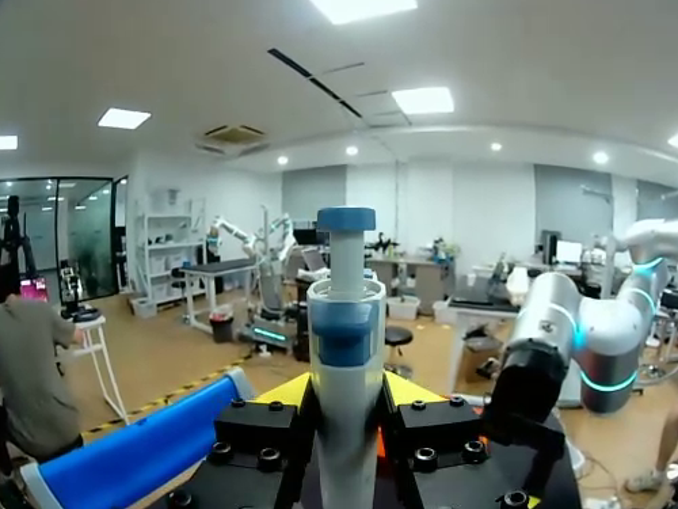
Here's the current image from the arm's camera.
How far away does the point at <499, 139> sit from the point where this was shot?

approx. 3.30m

How far away does the point at <540, 130> sit from the point where this was shot?

approx. 2.73m

How far away does the point at <124, 246> sit from the point where this was shot?

approx. 4.56m

How far away does the point at <262, 190> sit from the point where this was shot?

approx. 6.05m

How far away does the point at <232, 221> sit from the point where this was shot?

approx. 5.40m

